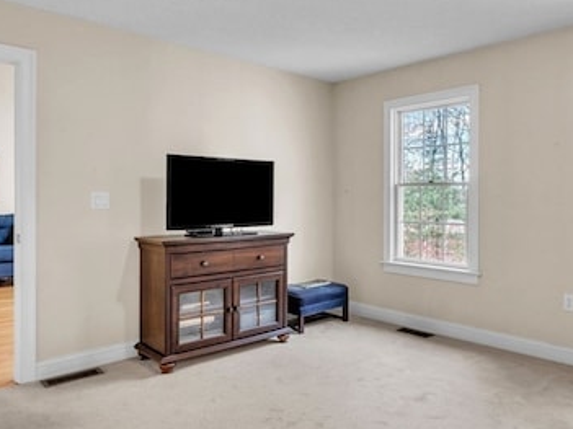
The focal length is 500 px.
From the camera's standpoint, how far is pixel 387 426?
2.56 meters

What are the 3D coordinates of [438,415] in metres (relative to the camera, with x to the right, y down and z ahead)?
(0.82, 1.08, 2.66)

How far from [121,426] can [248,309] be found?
1.42 meters

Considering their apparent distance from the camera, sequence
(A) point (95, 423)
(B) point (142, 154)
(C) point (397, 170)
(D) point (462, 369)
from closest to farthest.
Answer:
(A) point (95, 423) → (D) point (462, 369) → (B) point (142, 154) → (C) point (397, 170)

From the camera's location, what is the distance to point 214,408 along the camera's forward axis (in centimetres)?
288

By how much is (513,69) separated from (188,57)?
2.55 meters

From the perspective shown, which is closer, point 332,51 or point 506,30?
point 506,30

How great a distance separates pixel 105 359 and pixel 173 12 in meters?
2.42

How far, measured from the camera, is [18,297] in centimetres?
344

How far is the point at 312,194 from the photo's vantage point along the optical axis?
508 cm

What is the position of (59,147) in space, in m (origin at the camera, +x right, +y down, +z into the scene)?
(-1.48, -0.45, 3.54)

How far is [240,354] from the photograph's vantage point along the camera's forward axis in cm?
381

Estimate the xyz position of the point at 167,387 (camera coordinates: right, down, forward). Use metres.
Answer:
(-0.72, 1.06, 3.23)

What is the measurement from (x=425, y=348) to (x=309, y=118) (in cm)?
247

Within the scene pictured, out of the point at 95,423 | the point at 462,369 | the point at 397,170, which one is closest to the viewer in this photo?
the point at 95,423

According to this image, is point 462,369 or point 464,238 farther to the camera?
point 464,238

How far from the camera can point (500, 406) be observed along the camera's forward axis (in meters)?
2.71

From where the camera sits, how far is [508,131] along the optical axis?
370 cm

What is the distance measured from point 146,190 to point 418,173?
2.33 m

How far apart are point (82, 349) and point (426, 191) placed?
117 inches

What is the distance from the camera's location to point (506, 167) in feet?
12.2

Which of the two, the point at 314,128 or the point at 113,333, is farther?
the point at 314,128

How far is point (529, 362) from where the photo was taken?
3407mm
